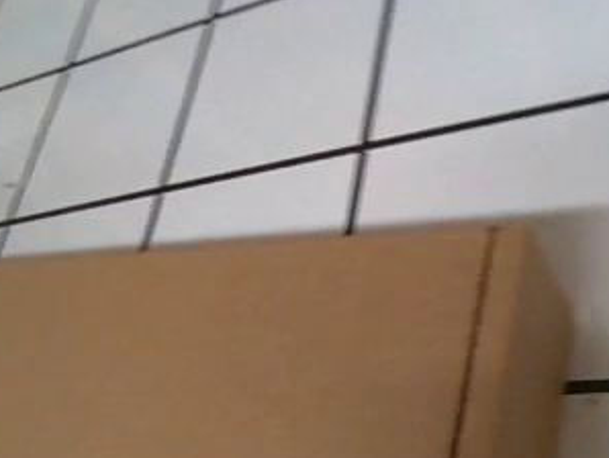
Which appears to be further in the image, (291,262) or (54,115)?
(54,115)

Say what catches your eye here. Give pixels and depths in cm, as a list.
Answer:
- box (158, 426): 21.6 cm

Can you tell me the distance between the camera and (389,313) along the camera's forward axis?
0.20 meters

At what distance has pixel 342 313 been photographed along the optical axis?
20.3cm

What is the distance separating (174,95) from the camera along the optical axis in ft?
1.29

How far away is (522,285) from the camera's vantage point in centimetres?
18.6

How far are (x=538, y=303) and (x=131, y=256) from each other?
12.9 centimetres

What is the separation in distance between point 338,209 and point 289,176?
0.106ft

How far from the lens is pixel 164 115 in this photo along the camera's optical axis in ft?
1.27

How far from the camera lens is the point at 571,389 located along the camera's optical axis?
214 millimetres

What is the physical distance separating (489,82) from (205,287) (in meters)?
0.13

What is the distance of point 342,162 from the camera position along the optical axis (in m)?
0.31

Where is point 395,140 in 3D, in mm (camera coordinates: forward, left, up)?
(301, -34, 32)

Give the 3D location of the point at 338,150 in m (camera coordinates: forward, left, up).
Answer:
(0.314, -0.013, 0.029)

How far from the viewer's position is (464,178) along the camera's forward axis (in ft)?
0.90

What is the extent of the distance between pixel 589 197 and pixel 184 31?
24.1 cm

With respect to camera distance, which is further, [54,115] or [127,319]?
[54,115]

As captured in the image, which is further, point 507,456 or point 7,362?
point 7,362
